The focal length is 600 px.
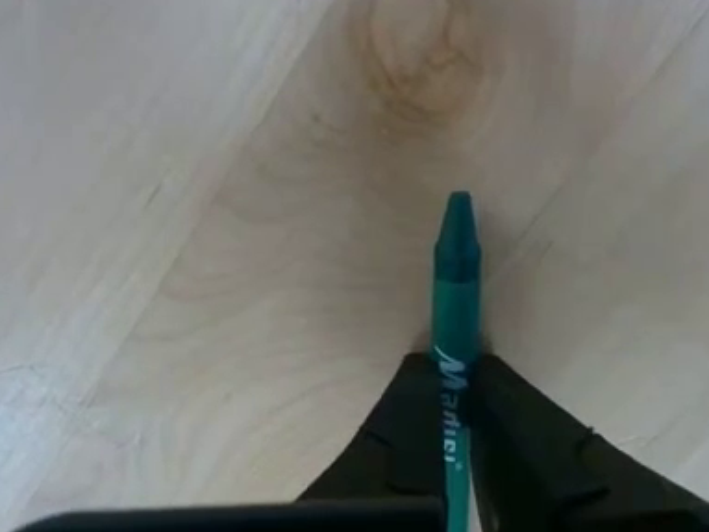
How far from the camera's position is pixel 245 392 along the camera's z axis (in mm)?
114

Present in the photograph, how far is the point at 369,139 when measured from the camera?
96mm

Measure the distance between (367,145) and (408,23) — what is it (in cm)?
1.9

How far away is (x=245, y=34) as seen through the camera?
9.2cm

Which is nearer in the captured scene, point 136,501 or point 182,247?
point 182,247

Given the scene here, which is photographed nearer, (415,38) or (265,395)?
(415,38)

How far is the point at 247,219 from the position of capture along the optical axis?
0.335ft

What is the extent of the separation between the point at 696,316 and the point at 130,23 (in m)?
0.104

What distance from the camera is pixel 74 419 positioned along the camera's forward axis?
119mm

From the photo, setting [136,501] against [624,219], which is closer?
[624,219]

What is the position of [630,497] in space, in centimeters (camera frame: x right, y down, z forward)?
(2.7, 2.3, 5.6)

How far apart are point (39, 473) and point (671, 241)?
0.129m

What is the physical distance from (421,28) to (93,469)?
0.341 ft

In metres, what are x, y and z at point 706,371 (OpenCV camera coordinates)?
(0.065, 0.019, 0.105)

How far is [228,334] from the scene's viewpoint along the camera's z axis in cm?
11.0

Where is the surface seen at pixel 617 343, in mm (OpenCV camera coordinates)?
(47, 14, 104)

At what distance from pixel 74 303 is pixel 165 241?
0.84 inches

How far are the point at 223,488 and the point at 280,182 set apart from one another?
0.065 m

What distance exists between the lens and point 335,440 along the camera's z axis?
11.6 cm

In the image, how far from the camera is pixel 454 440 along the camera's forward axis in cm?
7.5

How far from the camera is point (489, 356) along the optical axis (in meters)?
0.100
